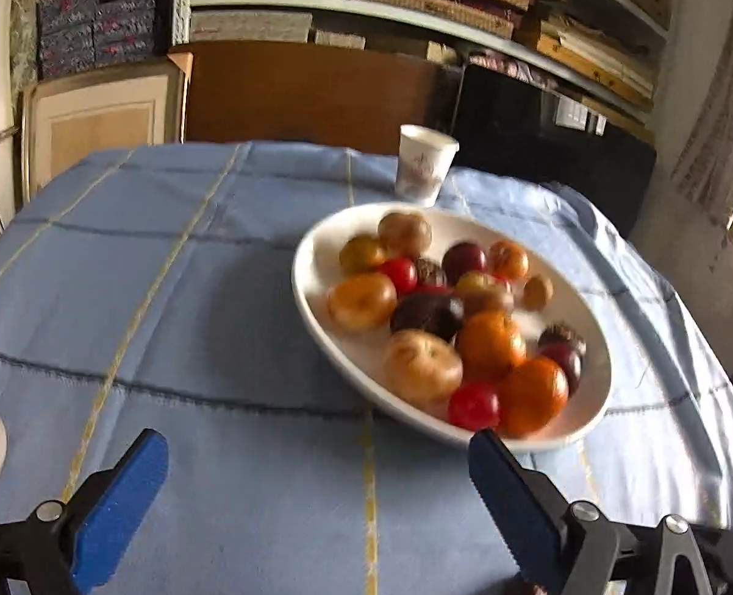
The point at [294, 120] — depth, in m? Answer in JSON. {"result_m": 1.106}
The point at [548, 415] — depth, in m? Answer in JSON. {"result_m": 0.184}
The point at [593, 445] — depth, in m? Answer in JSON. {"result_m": 0.224}
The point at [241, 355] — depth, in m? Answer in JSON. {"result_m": 0.221}
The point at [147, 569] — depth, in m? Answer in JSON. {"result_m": 0.114}
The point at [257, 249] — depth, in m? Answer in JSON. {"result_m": 0.310}
